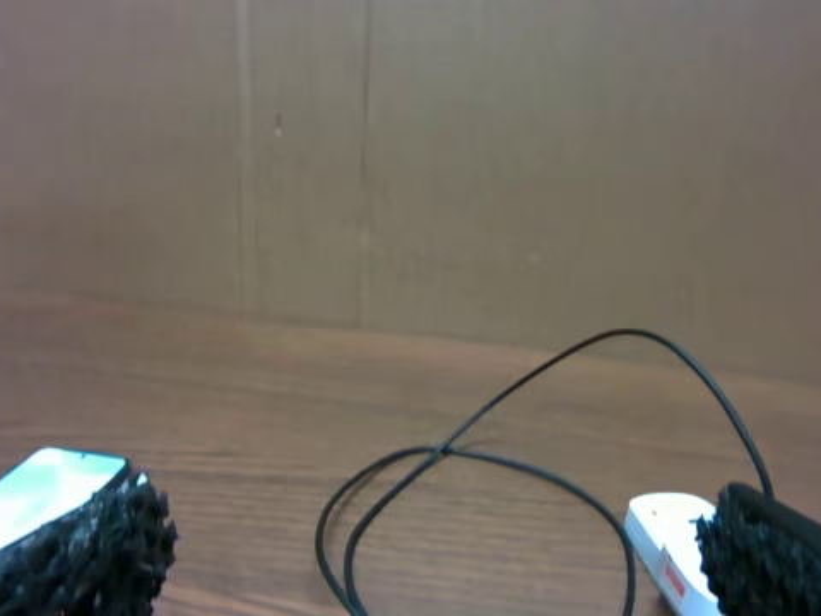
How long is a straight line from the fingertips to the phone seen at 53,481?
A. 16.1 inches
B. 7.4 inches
A
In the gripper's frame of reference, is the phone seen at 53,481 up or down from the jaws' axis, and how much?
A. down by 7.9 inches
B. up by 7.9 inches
A
